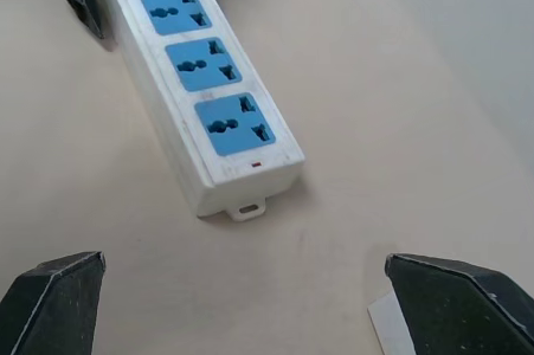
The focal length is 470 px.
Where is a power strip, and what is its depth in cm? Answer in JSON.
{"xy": [232, 150], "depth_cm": 23.1}
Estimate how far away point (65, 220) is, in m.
0.230
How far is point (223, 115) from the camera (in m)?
0.239
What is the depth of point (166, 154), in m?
0.259
